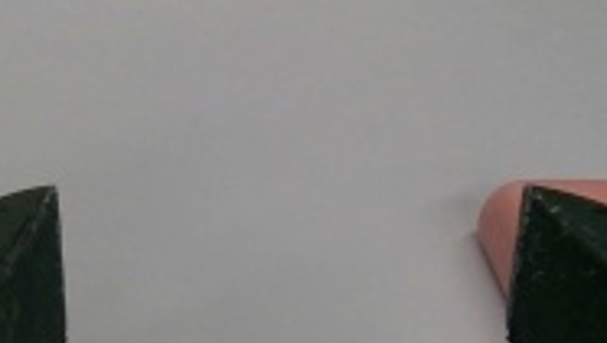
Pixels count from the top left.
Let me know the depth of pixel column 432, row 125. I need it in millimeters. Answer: 302
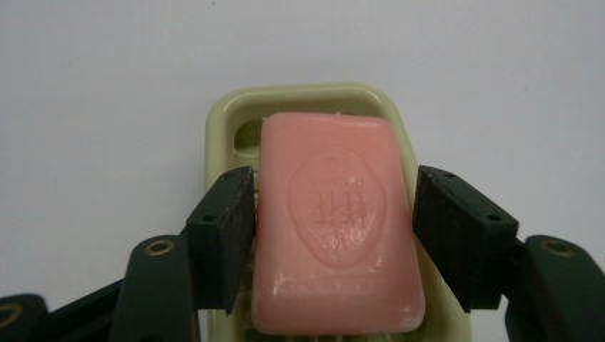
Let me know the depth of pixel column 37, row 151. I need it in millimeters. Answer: 150
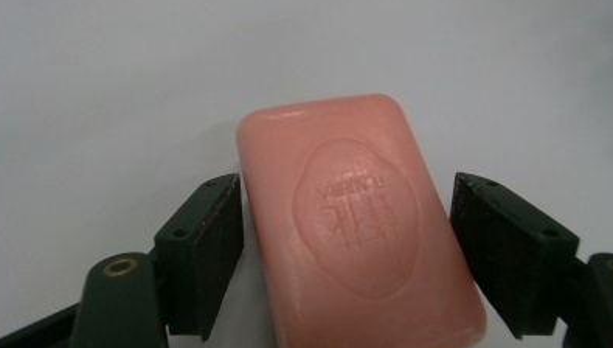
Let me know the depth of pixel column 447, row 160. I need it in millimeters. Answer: 129
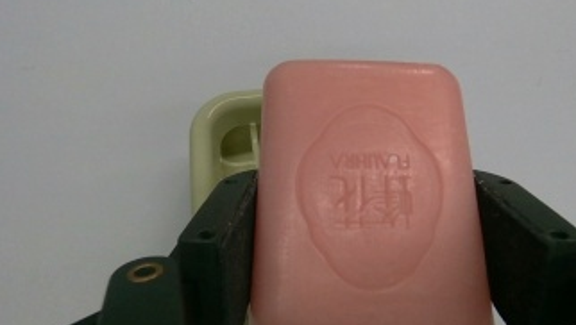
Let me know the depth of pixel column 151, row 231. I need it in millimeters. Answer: 167
